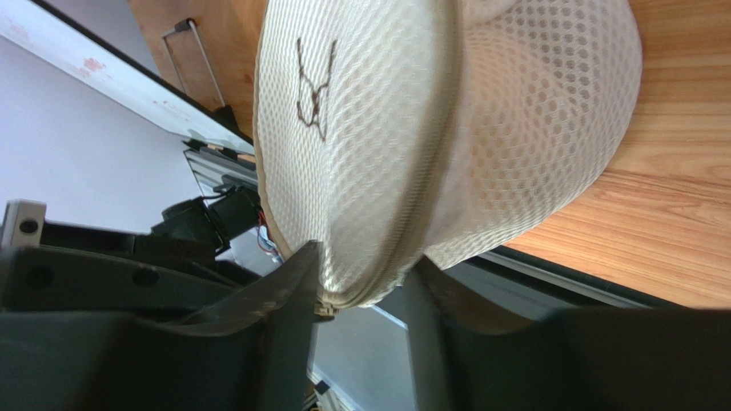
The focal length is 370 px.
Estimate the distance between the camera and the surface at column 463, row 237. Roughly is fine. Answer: approx. 0.14 m
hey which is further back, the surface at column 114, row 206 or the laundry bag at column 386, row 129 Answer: the surface at column 114, row 206
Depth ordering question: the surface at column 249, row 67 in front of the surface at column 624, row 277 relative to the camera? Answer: no
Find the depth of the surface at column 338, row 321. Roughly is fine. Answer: approx. 0.57 m
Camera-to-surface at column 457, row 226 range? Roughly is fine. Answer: approx. 0.13 m
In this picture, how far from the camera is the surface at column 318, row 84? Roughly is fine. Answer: approx. 0.14 m
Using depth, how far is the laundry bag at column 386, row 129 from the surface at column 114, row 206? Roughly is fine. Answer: approx. 0.78 m
